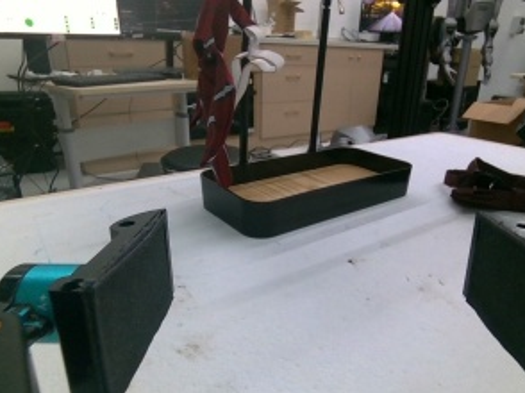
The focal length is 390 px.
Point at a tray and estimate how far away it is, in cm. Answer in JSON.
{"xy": [340, 192], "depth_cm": 32.5}
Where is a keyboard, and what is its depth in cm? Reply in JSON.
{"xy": [125, 77], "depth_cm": 146.8}
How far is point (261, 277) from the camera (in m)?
0.243
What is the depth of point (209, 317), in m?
0.206
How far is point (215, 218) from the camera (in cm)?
32.5
